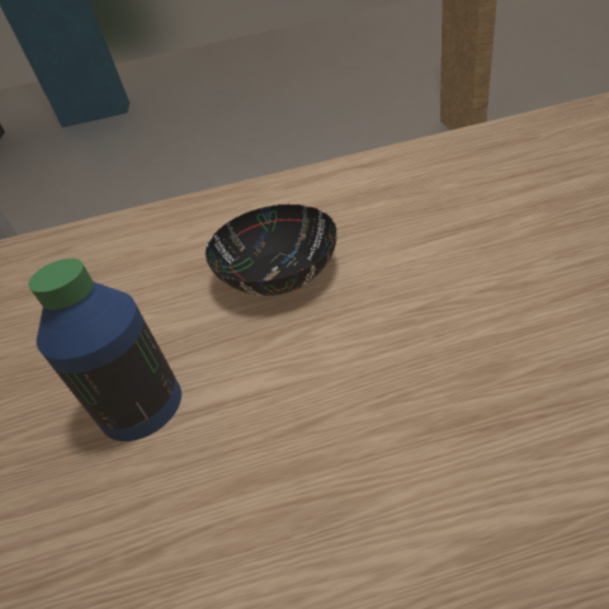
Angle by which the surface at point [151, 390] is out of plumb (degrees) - 0 deg
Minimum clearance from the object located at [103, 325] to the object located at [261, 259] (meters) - 0.078 metres
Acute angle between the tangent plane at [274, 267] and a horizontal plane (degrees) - 0 deg
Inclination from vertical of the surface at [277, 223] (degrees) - 33 deg
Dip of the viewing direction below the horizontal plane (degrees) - 41 deg
